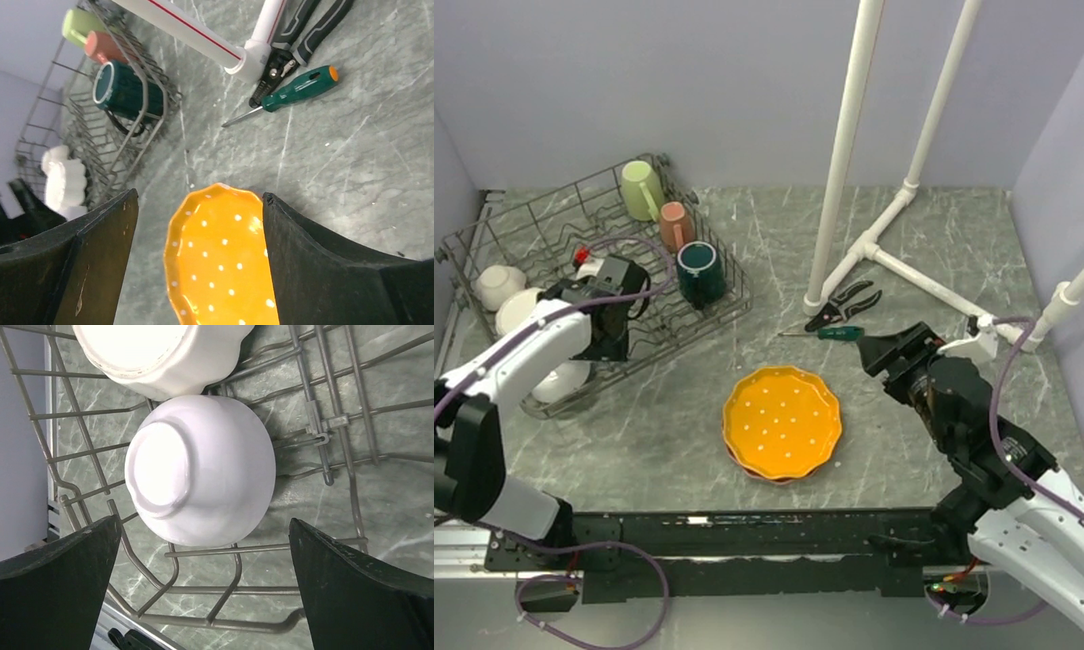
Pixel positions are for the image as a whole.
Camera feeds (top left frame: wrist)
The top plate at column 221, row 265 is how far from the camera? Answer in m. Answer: approximately 0.340 m
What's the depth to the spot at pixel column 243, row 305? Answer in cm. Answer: approximately 31.5 cm
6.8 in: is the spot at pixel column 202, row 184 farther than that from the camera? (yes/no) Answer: yes
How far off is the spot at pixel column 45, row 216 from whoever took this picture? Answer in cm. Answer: approximately 44.6 cm
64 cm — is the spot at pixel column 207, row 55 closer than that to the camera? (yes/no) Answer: yes
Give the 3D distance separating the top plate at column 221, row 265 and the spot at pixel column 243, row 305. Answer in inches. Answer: approximately 1.9 in
